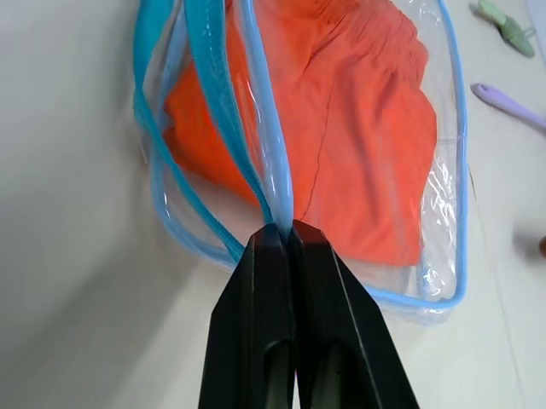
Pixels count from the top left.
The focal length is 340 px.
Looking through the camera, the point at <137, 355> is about 5.1 inches away.
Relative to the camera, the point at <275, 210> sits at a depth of 3.5 inches.
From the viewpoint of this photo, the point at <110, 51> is 6.5 inches away.
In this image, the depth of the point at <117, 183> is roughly 5.8 inches.
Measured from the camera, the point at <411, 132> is 8.7 inches away.
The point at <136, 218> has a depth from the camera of 5.8 inches.
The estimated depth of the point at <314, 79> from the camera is 7.6 inches.
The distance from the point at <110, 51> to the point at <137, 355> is 5.6 inches.
